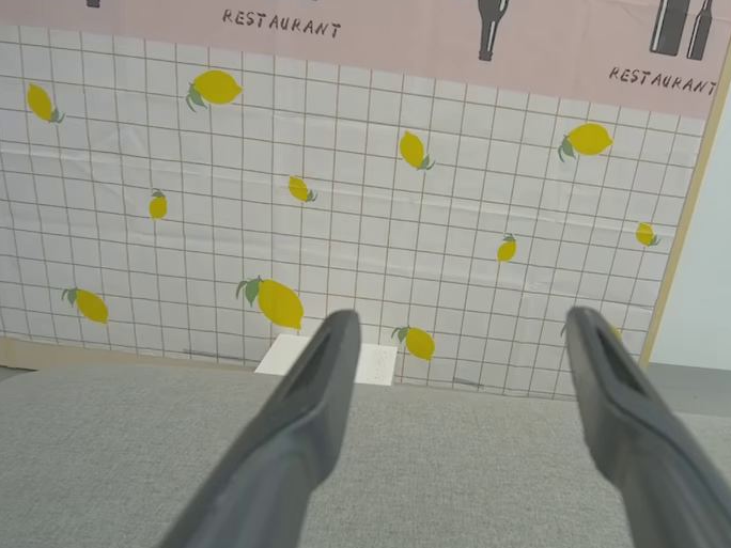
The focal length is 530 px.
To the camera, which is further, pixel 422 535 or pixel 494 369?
pixel 494 369

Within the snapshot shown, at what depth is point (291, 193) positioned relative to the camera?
0.90m

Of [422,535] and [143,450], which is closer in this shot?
[422,535]

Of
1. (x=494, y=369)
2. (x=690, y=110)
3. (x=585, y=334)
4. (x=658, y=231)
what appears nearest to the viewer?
(x=585, y=334)

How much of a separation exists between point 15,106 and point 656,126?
3.371 ft

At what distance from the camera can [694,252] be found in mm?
1001

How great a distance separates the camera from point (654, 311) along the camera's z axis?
88.5 centimetres

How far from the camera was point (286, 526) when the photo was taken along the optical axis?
73 millimetres

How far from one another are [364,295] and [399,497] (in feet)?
2.09

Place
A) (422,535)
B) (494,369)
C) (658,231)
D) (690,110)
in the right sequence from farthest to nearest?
1. (494,369)
2. (658,231)
3. (690,110)
4. (422,535)

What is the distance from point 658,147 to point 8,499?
89.7 centimetres

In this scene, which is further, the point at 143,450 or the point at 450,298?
the point at 450,298

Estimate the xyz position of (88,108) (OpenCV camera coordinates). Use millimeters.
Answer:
(-435, -262, 889)

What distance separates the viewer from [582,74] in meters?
0.78

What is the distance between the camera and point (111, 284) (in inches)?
39.30

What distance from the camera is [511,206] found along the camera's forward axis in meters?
0.86

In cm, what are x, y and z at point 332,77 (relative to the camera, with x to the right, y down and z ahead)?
(-4.8, -30.3, 82.3)

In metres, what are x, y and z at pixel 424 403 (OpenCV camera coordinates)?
(0.049, 0.108, 0.430)

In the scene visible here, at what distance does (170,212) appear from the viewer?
36.74 inches

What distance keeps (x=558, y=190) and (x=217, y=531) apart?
0.86 m

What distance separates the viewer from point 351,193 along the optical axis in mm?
882

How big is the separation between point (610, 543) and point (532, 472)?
69 millimetres

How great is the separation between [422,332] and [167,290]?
465mm
